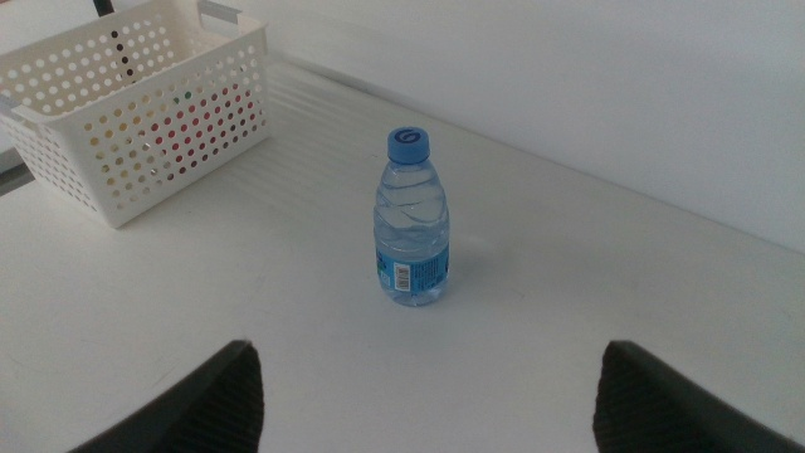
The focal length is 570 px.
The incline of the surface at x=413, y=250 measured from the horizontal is 81 deg.
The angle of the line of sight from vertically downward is 50 deg.
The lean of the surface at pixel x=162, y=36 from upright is 6 deg.
